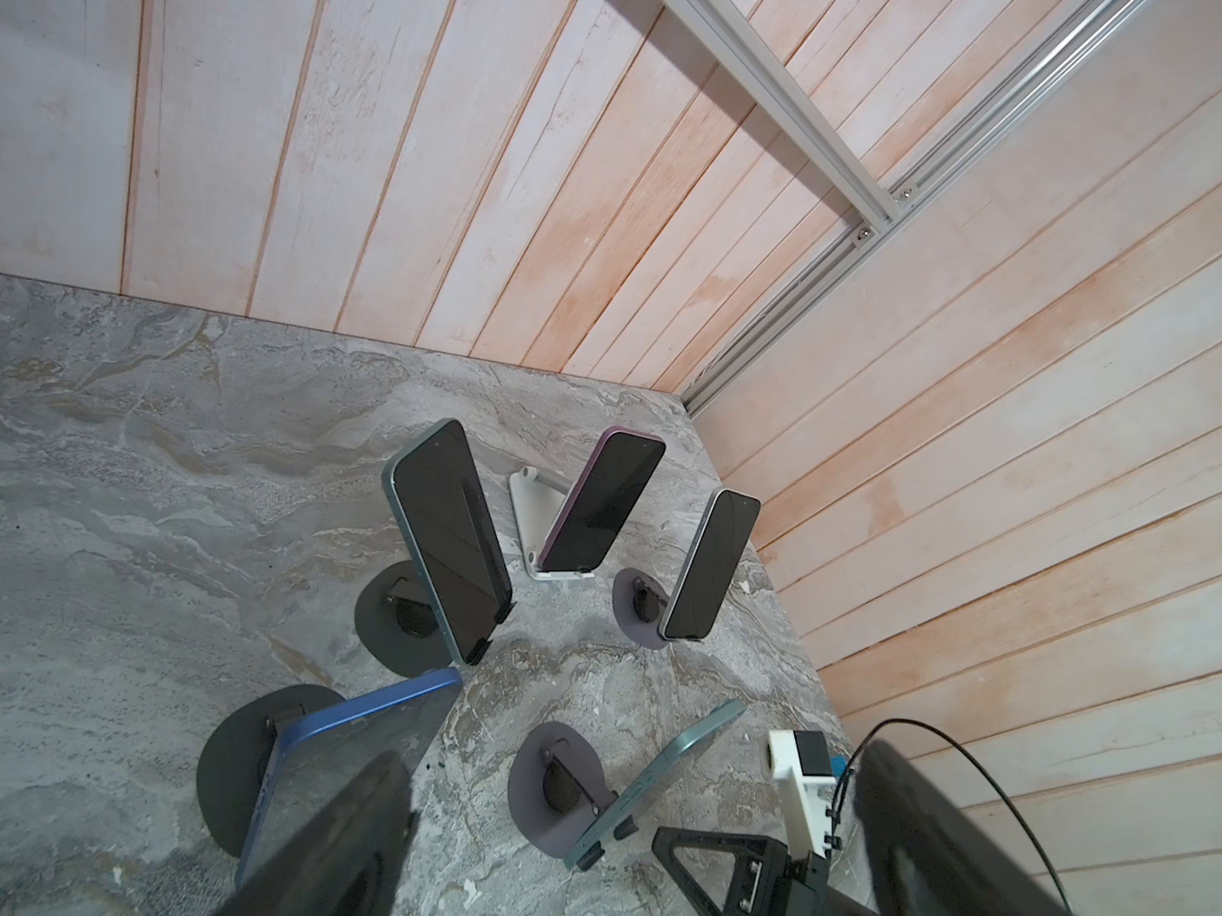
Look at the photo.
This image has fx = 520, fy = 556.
Question: Shifting the dark-edged phone seen at <609, 487> which way, right or left in the camera view, would widen the horizontal gap between it and the blue-edged phone seen at <393, 718>?
Answer: right

Question: If a flash went off at the camera, which object would its light reach last, the dark-edged phone seen at <609, 487> or the blue-edged phone seen at <393, 718>?
Answer: the dark-edged phone

Question: If the photo were rotated 90 degrees clockwise, would the blue-edged phone seen at <393, 718> appear above or below the dark-edged phone seen at <609, 487>?
Answer: above

Question: In a depth visualization where nearer surfaces are drawn brighter, which would appear darker, the blue-edged phone seen at <393, 718> or the dark-edged phone seen at <609, 487>?
Answer: the dark-edged phone

